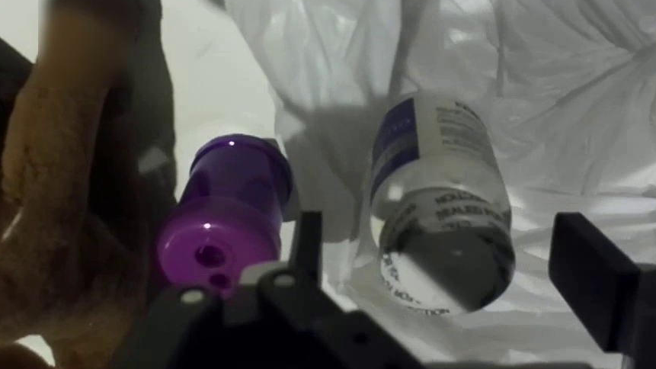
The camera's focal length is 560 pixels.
Give me the depth of point (x=405, y=223). In m, please. Roughly is fine.
About 0.16 meters

what depth is point (x=267, y=213) at
In m, please. Roughly is fine.
About 0.22 meters

Estimate depth: point (x=435, y=307). In m, please. Roughly is fine.
About 0.17 meters

Which of point (x=367, y=136) and point (x=414, y=286) is the camera farther from?
Point (x=367, y=136)

Give me the range from the camera to point (x=14, y=55). In m, please. Roughly is fine.
About 0.22 meters

Quick sanity check: point (x=248, y=43) more than 0.09 meters out from the camera? Return a boolean.
True

